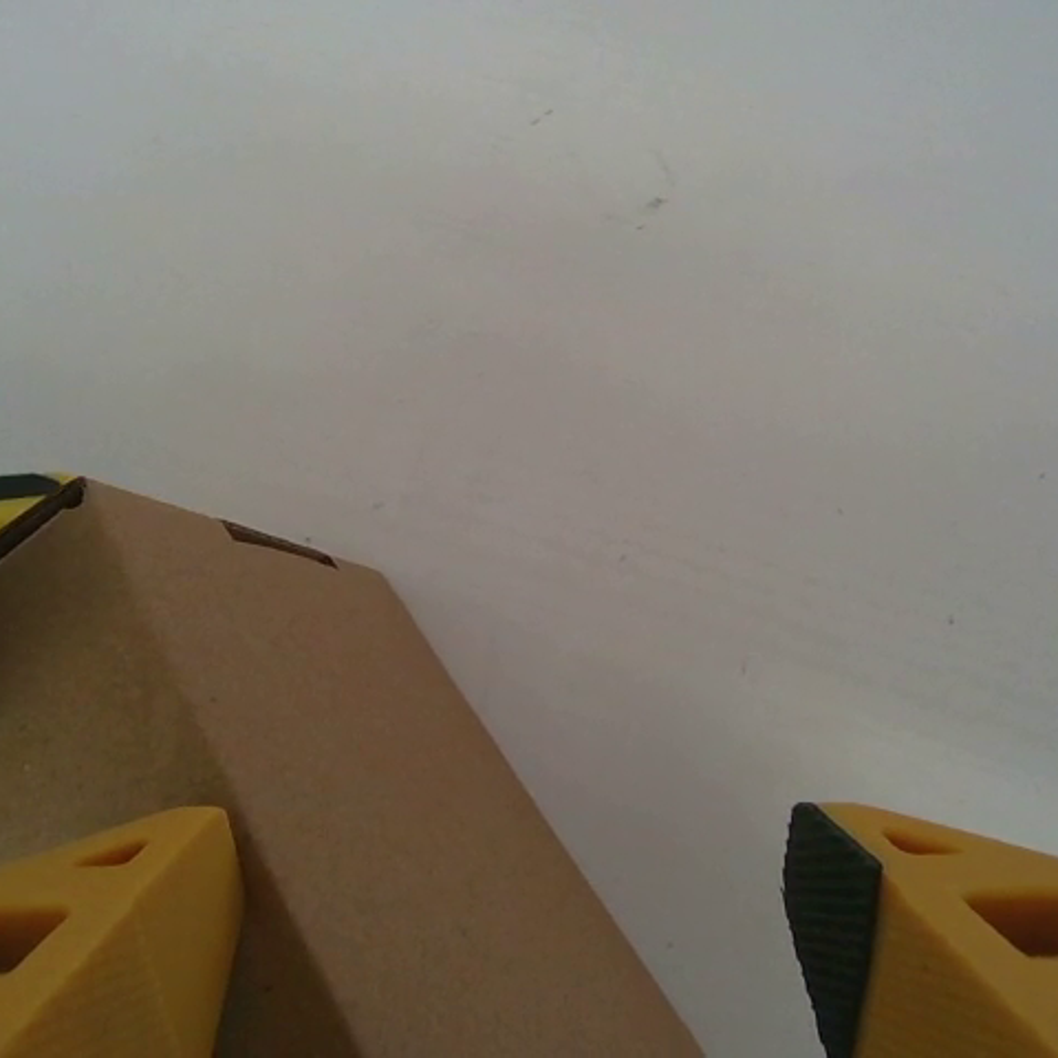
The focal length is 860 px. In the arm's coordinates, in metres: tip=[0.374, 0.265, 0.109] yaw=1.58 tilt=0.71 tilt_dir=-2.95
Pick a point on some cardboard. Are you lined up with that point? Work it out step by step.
Cardboard: at (133, 655)
Spot straight below the gripper: (595, 798)
Gap right in the image ≈ -0.048 m
Gap up in the image ≈ 0.021 m
Image right, in the arm's axes = (cos(yaw), sin(yaw)) = (cos(1.58), sin(1.58)) = (-0.009, 1.000)
Image up, in the arm's axes = (-sin(yaw), cos(yaw)) = (-1.000, -0.009)
Move = gap right × image right + gap up × image up = -0.048 × (-0.009, 1.000) + 0.021 × (-1.000, -0.009) = (-0.021, -0.048) m
New position = tip + move = (0.374, 0.265) + (-0.021, -0.048) = (0.353, 0.217) m
Length of the move = √((-0.021)² + (-0.048)²) = 0.052 m
Lined up (within 0.02 m)? 0.052 ≥ 0.02, so no
